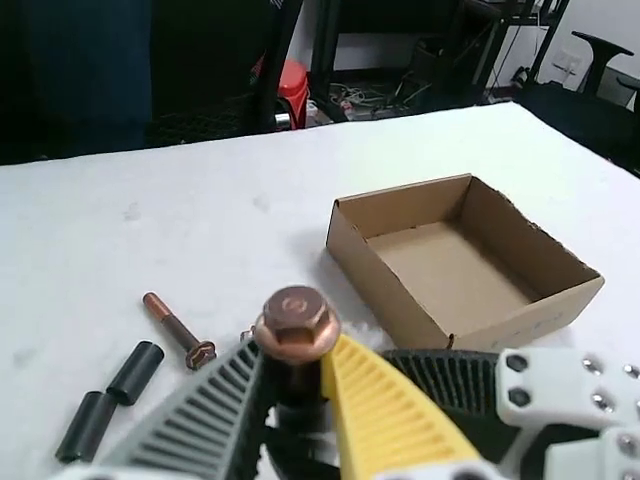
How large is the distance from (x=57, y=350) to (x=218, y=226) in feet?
0.494

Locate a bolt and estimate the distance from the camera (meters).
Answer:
(296, 321), 0.100 meters

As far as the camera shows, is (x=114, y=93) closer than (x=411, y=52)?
Yes

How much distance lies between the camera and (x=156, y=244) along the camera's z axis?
0.357 metres

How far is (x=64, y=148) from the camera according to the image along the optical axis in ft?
1.483

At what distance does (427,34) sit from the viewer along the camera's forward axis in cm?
233.1

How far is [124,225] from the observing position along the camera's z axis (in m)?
0.368

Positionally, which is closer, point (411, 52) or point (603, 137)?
point (603, 137)

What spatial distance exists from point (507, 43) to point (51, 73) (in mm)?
2369

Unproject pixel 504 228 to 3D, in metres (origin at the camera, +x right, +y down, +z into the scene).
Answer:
(0.160, -0.011, 0.397)

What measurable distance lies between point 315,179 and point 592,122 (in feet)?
4.799

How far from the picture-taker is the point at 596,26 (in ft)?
7.045

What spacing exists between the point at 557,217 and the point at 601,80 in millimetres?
1630

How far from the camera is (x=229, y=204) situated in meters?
0.406

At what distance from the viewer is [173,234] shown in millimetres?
367

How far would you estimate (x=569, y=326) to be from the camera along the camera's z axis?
35.2 centimetres

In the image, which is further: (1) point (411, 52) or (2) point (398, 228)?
(1) point (411, 52)

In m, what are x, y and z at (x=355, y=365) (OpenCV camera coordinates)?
(0.007, 0.027, 0.099)
